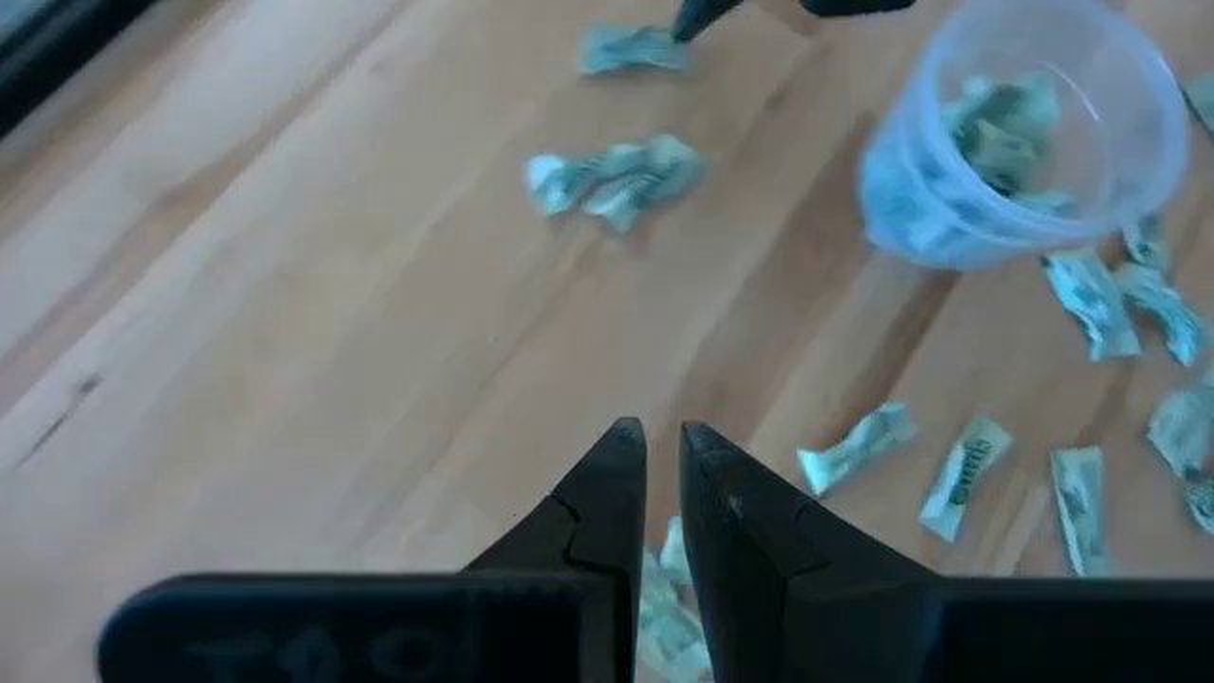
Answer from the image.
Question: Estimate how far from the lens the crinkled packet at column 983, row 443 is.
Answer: 286 millimetres

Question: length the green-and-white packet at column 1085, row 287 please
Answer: 56 millimetres

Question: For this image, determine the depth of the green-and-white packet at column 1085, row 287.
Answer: 304 millimetres

